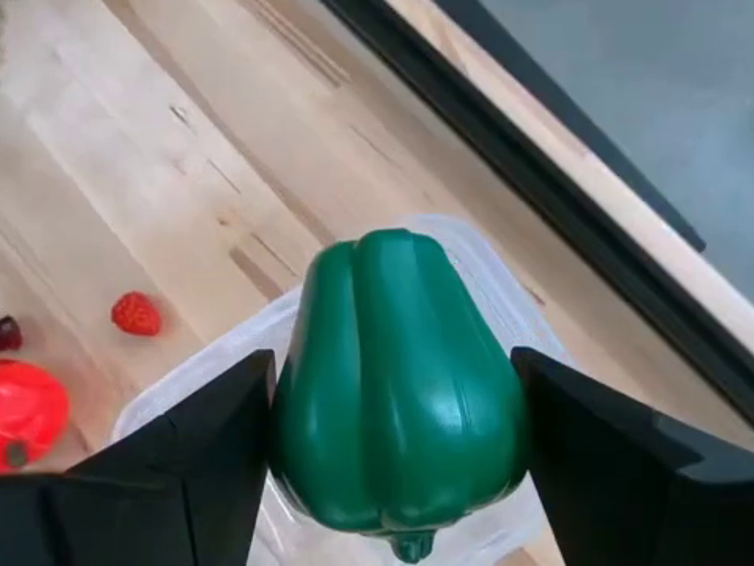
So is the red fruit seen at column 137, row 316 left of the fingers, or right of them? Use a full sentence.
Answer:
With respect to the fingers, the red fruit seen at column 137, row 316 is located on the left.
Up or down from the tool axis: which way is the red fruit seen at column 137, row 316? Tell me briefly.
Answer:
It's down in the gripper's frame.
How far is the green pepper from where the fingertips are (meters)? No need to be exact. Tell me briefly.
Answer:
The green pepper lies roughly 0.03 m from the fingertips.
